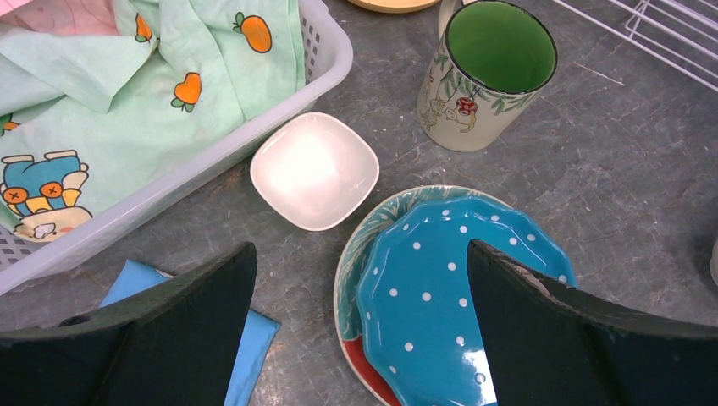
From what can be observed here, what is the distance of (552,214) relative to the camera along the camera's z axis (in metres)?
0.392

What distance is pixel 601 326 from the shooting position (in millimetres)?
66

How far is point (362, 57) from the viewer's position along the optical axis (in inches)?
16.88

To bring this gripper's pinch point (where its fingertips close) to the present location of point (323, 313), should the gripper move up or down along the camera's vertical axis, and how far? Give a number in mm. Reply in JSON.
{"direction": "down", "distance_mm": 82}

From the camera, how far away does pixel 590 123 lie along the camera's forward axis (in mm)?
434

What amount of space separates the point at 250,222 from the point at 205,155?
10.9 cm

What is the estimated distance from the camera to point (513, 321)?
0.335ft

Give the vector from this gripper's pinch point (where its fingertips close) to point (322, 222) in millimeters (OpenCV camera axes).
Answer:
(-36, -2, 181)

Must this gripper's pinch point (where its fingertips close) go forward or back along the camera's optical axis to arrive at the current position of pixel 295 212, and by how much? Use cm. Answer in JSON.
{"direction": "forward", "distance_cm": 18.4}

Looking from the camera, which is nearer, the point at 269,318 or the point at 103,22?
the point at 269,318

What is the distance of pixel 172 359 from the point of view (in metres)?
0.083

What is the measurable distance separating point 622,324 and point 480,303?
6.5cm

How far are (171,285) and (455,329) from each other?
26.8 cm

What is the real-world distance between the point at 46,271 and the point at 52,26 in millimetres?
223

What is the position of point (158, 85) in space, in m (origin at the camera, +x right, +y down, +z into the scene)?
(-0.199, -0.114, 0.351)

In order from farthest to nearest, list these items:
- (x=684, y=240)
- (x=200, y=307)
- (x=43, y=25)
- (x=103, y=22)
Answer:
(x=684, y=240), (x=103, y=22), (x=43, y=25), (x=200, y=307)

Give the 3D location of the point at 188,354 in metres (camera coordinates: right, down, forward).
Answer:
(-0.044, 0.038, 0.091)

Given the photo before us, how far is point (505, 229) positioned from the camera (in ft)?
1.139

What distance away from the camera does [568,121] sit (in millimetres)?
431

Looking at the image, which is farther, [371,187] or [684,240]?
[684,240]

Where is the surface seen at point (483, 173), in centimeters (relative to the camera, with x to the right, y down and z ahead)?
(12.9, -3.3, 39.8)

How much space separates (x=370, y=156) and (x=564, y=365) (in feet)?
0.908

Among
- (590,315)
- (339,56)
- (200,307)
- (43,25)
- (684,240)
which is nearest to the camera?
(590,315)

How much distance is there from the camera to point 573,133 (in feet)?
1.401

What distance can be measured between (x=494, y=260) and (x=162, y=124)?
338mm

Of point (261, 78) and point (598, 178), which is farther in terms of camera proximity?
point (598, 178)

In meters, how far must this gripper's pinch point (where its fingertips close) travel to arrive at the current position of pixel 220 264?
0.056
